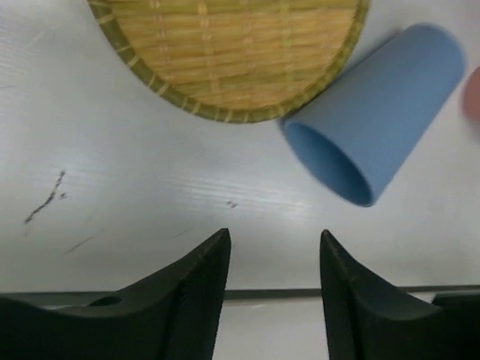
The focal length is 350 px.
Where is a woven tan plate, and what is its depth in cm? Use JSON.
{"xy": [234, 48], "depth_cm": 22.3}
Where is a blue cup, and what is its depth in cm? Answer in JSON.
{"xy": [353, 136], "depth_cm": 21.9}
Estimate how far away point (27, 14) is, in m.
0.18
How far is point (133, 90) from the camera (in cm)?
21.3
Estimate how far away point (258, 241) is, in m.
0.31
